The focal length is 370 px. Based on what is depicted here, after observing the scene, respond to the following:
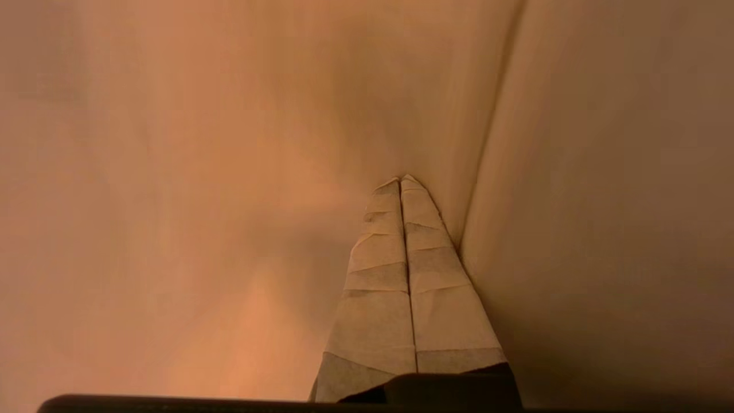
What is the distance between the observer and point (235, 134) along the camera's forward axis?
0.585 feet
